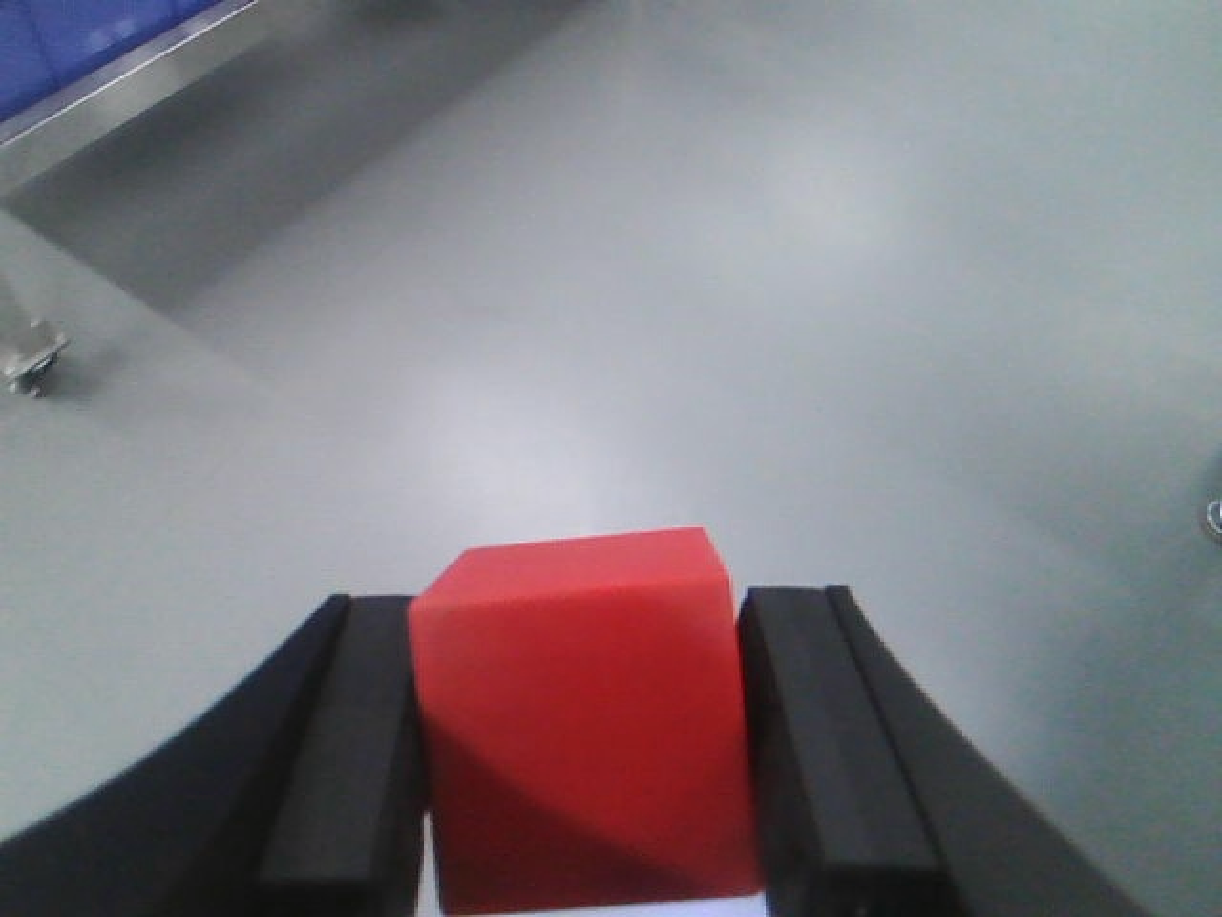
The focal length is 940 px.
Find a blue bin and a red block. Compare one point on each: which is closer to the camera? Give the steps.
Blue bin: pixel (86, 33), depth ≈ 111.7 cm
Red block: pixel (579, 682), depth ≈ 9.6 cm
Depths: 9.6 < 111.7
Answer: red block
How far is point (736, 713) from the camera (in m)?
0.098
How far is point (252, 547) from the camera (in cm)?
120.4
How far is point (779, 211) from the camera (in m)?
1.645
